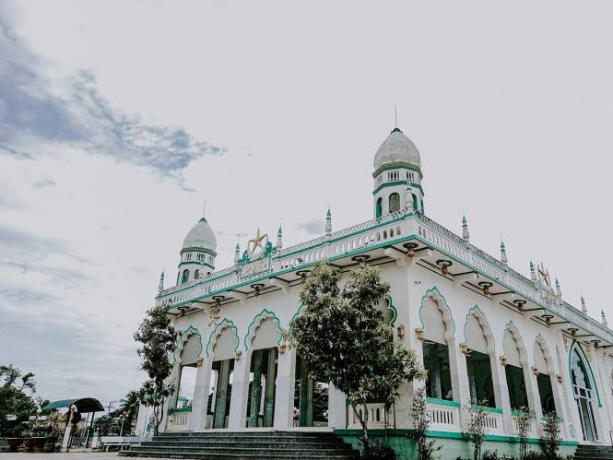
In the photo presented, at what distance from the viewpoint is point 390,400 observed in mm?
10784

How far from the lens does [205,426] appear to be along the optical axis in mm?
18165

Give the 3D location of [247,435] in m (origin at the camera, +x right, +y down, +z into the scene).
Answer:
(-1.79, 6.30, 13.87)

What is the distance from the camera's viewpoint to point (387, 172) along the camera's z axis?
61.4 ft

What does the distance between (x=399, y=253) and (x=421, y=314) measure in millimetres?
1895

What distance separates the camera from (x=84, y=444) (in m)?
27.8

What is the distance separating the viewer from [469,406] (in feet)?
43.0

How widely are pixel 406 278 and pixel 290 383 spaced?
17.7 feet

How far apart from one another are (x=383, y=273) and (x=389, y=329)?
8.92 ft

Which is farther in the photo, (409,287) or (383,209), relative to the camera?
(383,209)

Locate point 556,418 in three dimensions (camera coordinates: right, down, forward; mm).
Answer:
(8809, 6643, 15386)

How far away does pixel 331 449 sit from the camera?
11.6m

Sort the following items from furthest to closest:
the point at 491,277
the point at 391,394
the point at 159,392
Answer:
the point at 159,392
the point at 491,277
the point at 391,394

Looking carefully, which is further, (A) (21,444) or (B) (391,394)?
(A) (21,444)

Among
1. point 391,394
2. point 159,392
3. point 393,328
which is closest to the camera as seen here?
point 391,394

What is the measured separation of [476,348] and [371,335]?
241 inches

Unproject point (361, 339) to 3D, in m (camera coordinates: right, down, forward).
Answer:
(1.35, 2.68, 10.88)

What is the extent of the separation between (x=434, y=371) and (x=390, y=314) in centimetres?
403

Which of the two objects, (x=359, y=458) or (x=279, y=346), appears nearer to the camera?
(x=359, y=458)

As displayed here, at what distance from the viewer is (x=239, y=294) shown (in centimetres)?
1789

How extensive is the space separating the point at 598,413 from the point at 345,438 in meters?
15.9

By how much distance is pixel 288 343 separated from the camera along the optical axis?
49.8 ft

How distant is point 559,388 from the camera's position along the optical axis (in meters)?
18.4
